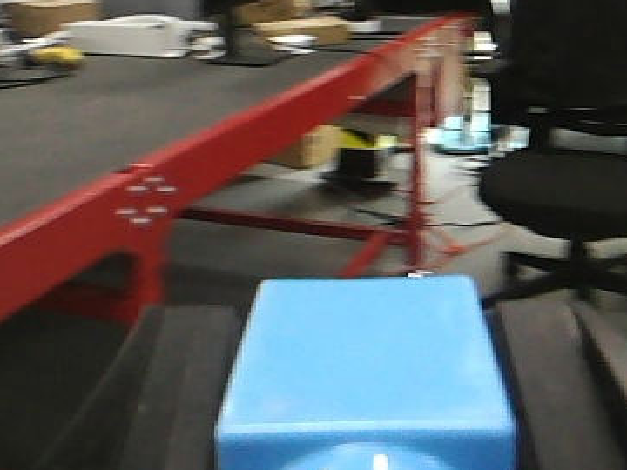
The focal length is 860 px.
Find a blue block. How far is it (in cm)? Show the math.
Position in the image: (366, 423)
Endpoints: (216, 428), (514, 428)
Size in pixels = 514 − 216 = 298 px
Physical size ≈ 2.9 cm
Depth = focal length × physical size / size in pixels = 860 × 2.9 / 298 = 8.4 cm
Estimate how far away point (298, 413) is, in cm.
8.4
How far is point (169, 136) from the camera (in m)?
1.312
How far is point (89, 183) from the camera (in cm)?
107.6
